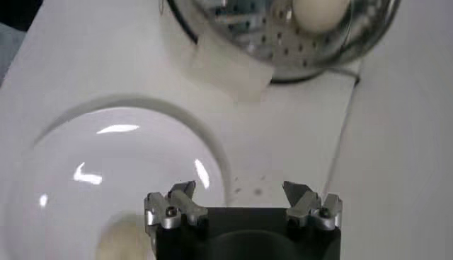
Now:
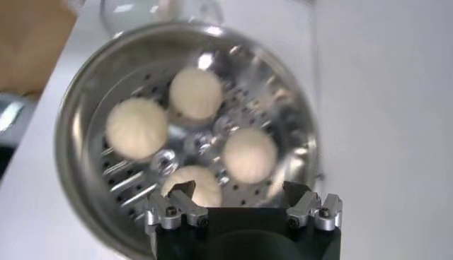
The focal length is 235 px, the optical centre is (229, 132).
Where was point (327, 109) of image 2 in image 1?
hidden
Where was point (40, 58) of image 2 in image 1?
out of view
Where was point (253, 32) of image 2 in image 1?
out of view
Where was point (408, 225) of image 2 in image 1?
[419, 149]
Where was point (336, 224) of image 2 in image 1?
on the gripper
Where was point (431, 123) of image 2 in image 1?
out of view
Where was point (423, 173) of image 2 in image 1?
out of view
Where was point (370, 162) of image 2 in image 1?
[408, 84]
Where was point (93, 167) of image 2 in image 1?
out of view
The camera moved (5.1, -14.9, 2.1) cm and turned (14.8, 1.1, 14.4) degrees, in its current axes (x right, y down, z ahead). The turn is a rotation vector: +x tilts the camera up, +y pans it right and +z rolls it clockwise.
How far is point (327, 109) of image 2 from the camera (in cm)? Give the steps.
Match in image 1: hidden, so can't triangulate
Depth: about 61.1 cm
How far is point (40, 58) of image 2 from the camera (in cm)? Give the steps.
Match in image 1: out of view, so can't triangulate
Depth: about 116.4 cm
